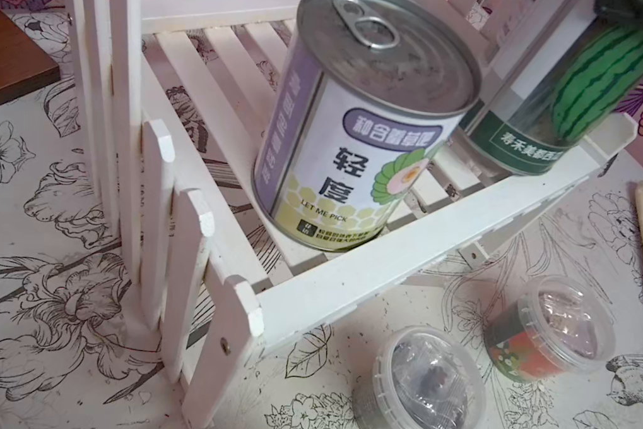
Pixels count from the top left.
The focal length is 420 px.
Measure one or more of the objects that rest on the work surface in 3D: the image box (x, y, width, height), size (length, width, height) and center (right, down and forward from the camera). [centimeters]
- small clear plastic container: [484, 275, 131, 107], [6.7, 6.4, 6.7], [17.3, 9.0, 35.2] cm

